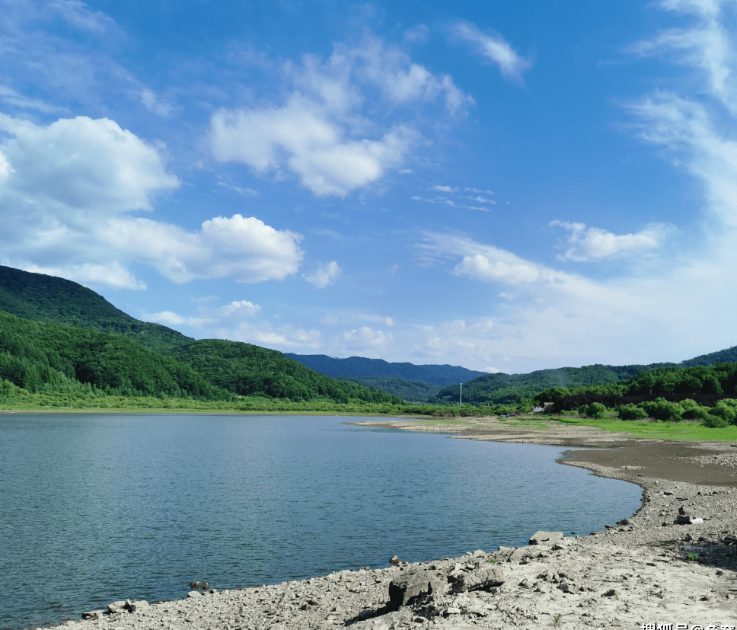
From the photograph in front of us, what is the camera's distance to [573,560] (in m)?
14.7

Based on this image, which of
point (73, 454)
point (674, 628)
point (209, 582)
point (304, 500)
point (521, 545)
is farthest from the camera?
point (73, 454)

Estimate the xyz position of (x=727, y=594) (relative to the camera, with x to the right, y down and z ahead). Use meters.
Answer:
(7.88, 6.15, 11.08)

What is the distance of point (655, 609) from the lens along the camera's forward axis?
10274mm

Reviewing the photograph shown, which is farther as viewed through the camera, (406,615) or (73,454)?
(73,454)

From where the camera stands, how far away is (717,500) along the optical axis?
2562 centimetres

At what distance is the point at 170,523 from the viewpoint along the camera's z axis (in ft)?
80.2

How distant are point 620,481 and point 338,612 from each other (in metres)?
32.9

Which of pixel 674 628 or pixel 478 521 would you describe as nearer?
pixel 674 628

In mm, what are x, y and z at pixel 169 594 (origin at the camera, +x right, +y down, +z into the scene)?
(-6345, 8937, 16074)

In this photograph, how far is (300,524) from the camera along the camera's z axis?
24.7m

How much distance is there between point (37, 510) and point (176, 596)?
15.1 metres

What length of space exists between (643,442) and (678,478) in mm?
37871

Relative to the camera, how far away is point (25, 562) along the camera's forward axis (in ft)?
60.5

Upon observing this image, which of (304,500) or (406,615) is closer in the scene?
(406,615)

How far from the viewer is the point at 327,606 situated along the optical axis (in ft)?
44.5

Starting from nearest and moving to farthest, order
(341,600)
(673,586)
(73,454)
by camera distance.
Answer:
(673,586) → (341,600) → (73,454)

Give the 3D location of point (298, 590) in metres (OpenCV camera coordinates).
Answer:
(-2.11, 8.30, 15.14)

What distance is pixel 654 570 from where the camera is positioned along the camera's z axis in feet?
43.6

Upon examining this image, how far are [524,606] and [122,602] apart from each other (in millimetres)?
11188

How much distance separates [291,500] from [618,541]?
1822cm

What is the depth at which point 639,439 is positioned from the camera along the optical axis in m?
76.6

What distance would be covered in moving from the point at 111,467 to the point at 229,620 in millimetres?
34974
